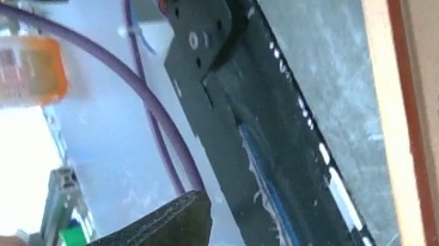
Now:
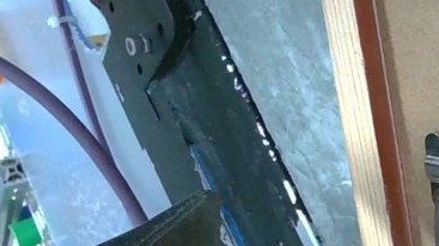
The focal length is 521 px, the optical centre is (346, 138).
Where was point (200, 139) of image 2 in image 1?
[248, 119]
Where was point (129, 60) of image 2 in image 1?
[190, 56]
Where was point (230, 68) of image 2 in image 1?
[276, 54]
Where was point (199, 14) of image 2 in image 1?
[251, 12]
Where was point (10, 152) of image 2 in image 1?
[64, 163]
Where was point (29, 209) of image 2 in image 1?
[77, 218]
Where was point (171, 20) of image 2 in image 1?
[229, 16]
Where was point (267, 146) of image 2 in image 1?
[306, 116]
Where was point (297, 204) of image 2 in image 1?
[330, 164]
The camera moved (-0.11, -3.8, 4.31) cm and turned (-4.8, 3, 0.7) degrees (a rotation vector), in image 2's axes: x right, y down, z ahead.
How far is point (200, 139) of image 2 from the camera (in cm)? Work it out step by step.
In image 1: (248, 119)
Lens distortion: small
Corrected for the turn = (248, 119) rotated by (4.8, -3, -0.7) degrees = (218, 76)
Disparity in y = 76 - 139 = -63 px
Pixels from centre = 76 - 138 = -62 px
Depth = (focal length * move down - pixels from centre * move ahead) / disparity = (521 * (-3.8) - (-62) * 4.31) / (-63) = (-1979.8 - (-267.22)) / (-63) = -1712.58 / (-63) = 27.2 cm
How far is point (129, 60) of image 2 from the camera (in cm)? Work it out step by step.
In image 1: (190, 56)
Lens distortion: small
Corrected for the turn = (190, 56) rotated by (4.8, -3, -0.7) degrees = (156, 11)
Disparity in y = 11 - 60 = -49 px
Pixels from centre = 11 - 138 = -127 px
Depth = (focal length * move down - pixels from centre * move ahead) / disparity = (521 * (-3.8) - (-127) * 4.31) / (-49) = (-1979.8 - (-547.37)) / (-49) = -1432.43 / (-49) = 29.2 cm
